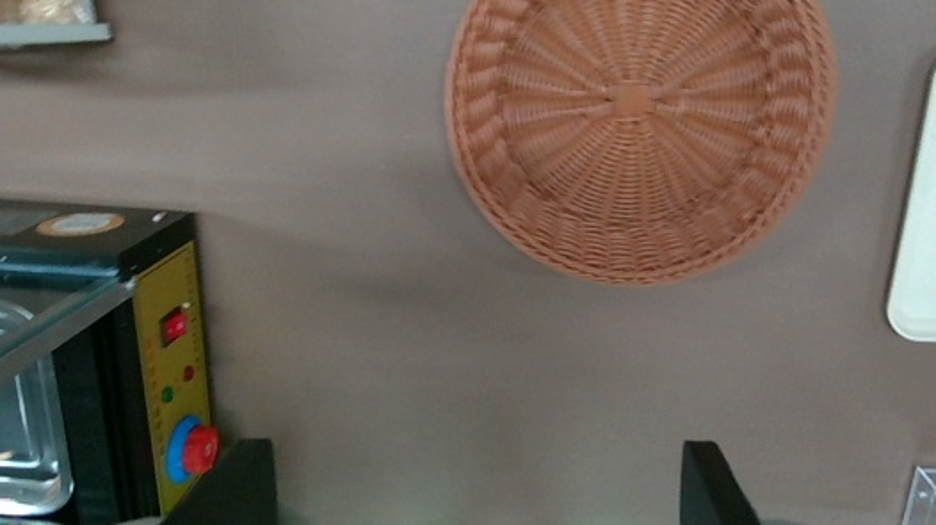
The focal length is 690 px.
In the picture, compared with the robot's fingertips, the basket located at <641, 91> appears higher.
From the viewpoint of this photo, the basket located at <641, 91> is 22 inches away.
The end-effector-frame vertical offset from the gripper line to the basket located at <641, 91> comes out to 4 inches up.
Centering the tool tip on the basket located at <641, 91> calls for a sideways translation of 4 inches to the right.
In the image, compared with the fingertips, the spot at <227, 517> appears lower.
